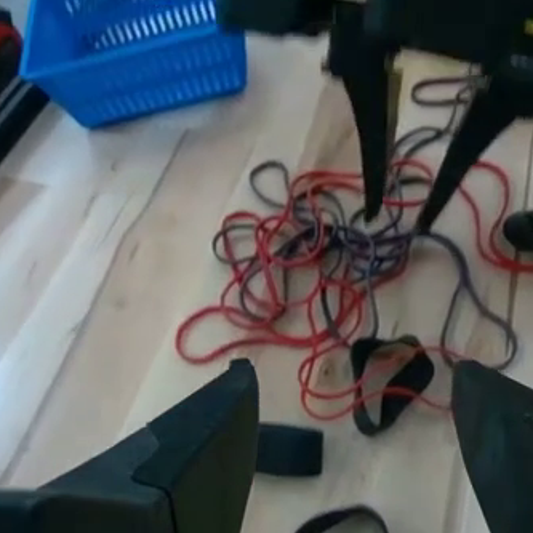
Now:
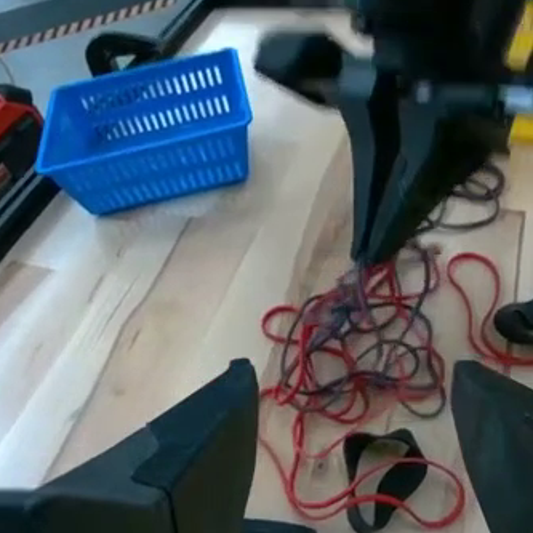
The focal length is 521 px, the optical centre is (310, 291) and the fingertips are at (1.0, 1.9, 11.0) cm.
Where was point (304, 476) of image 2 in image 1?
[311, 381]
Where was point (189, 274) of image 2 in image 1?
[187, 188]
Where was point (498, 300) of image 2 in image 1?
[507, 207]
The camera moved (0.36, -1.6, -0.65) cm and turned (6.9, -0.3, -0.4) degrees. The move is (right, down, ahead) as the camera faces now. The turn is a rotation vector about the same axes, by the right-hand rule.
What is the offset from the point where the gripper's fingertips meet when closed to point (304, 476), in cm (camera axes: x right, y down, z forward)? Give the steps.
In image 1: (311, 381)
Lens distortion: small
Corrected for the turn = (311, 381) rotated by (-6.9, 0.3, 0.4) degrees = (313, 447)
Disparity in y = 447 - 476 = -29 px
Pixels from centre = 447 - 291 = 156 px
Depth = (focal length * move down - pixels from centre * move ahead) / disparity = (521 * (-1.6) - 156 * (-0.65)) / (-29) = (-833.6 - (-101.4)) / (-29) = -732.2 / (-29) = 25.2 cm
Right of the camera = (x - centre x) * depth / focal length = (304 - 310) * 25.2 / 521 = -0.3 cm
Down from the camera = (y - centre y) * depth / focal length = (476 - 291) * 25.2 / 521 = 8.9 cm
From the fingertips = (right, down, depth) - fingertips = (-0.3, 8.9, 25.2) - (1.0, 1.9, 11.0) = (-1.3, 7.0, 14.2) cm
Between the fingers? no
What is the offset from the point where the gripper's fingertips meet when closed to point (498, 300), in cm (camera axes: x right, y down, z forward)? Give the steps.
In image 1: (507, 207)
Lens distortion: small
Corrected for the turn = (507, 207) rotated by (-6.9, 0.3, 0.4) degrees = (508, 272)
Disparity in y = 272 - 300 = -28 px
Pixels from centre = 272 - 291 = -19 px
Depth = (focal length * move down - pixels from centre * move ahead) / disparity = (521 * (-1.6) - (-19) * (-0.65)) / (-28) = (-833.6 - 12.35) / (-28) = -845.95 / (-28) = 30.2 cm
Right of the camera = (x - centre x) * depth / focal length = (498 - 310) * 30.2 / 521 = 10.9 cm
Down from the camera = (y - centre y) * depth / focal length = (300 - 291) * 30.2 / 521 = 0.5 cm
From the fingertips = (right, down, depth) - fingertips = (10.9, 0.5, 30.2) - (1.0, 1.9, 11.0) = (9.9, -1.4, 19.2) cm
Between the fingers? no
